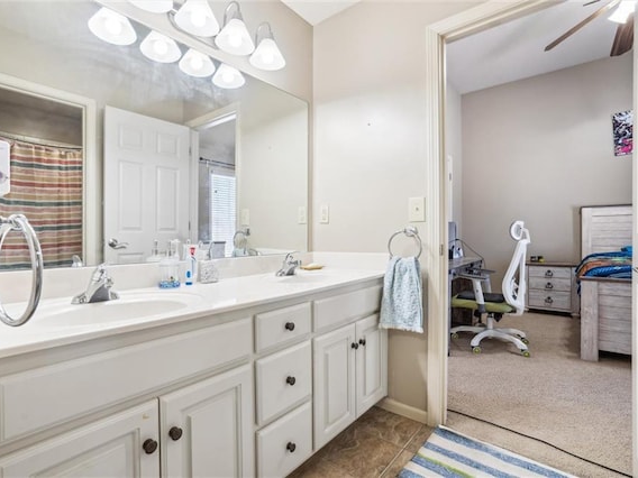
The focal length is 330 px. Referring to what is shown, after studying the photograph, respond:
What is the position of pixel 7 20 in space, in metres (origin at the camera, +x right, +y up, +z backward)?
(-1.01, 0.71, -1.02)

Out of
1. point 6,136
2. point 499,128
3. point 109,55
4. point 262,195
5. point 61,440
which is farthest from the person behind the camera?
point 499,128

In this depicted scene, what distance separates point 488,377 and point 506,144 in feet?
11.1

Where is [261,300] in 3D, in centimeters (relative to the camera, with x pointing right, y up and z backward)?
(-19, -20, -108)

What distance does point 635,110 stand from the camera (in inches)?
48.7

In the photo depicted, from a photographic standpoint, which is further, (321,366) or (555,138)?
(555,138)

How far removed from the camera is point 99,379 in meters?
0.73

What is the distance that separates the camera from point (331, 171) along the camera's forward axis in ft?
6.85

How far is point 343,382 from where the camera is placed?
1.47 m

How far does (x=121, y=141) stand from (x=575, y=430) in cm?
250

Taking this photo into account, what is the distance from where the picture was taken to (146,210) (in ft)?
4.49

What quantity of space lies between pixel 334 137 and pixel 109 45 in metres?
1.24

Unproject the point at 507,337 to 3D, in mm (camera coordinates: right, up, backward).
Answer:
(1583, -830, -2861)

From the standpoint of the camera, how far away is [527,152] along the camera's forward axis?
436cm

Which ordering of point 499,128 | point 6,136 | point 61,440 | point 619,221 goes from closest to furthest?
1. point 61,440
2. point 6,136
3. point 619,221
4. point 499,128

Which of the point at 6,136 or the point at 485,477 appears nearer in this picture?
the point at 6,136

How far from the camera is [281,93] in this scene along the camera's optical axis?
2001 millimetres

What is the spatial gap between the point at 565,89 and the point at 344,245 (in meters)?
3.94

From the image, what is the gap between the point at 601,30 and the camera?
3328 millimetres

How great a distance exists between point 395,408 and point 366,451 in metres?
0.38

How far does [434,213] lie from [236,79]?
125 cm

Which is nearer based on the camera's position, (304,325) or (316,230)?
(304,325)

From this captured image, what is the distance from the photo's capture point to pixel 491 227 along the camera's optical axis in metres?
4.59
